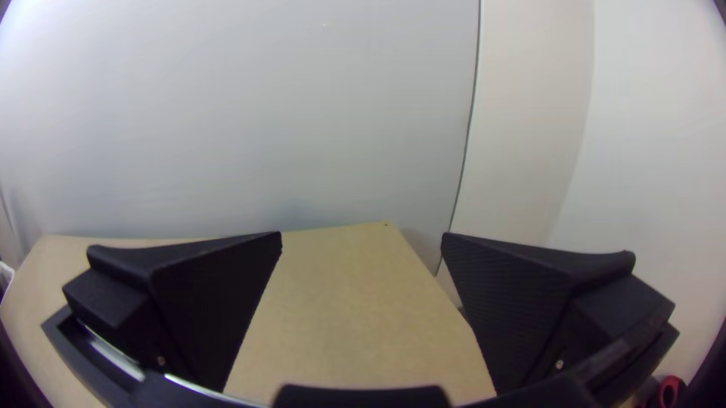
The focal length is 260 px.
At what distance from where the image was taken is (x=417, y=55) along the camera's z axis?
0.577 metres

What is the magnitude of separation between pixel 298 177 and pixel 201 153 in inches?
9.33

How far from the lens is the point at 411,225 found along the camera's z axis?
785 mm

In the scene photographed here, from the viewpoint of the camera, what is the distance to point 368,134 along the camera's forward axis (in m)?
0.620

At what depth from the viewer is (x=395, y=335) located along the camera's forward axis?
345mm

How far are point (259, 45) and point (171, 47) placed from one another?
20.3cm

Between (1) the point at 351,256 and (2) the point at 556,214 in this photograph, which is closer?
(1) the point at 351,256

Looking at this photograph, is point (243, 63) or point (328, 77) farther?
point (328, 77)

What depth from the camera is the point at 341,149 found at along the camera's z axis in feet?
2.005

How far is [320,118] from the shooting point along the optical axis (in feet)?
1.852

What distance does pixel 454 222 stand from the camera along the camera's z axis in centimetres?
85.8

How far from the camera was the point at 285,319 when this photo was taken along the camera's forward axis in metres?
0.357

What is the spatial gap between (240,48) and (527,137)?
3.167 ft

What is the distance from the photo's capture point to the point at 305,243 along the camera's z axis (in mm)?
547

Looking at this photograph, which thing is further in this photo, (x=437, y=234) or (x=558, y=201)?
(x=558, y=201)

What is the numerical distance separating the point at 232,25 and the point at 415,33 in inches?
16.36

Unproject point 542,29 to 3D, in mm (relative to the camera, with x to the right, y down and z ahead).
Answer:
(634, -512, 651)

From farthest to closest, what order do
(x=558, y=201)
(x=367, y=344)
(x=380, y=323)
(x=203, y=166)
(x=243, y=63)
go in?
(x=558, y=201)
(x=203, y=166)
(x=243, y=63)
(x=380, y=323)
(x=367, y=344)

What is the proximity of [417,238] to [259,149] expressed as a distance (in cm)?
55.8

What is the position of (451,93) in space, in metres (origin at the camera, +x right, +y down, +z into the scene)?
(0.238, -0.216, 0.651)

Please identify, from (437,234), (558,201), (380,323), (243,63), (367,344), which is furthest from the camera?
(558,201)

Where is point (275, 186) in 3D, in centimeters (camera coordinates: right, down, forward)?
(-20.7, 3.1, 58.8)

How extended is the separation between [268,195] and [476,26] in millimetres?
710
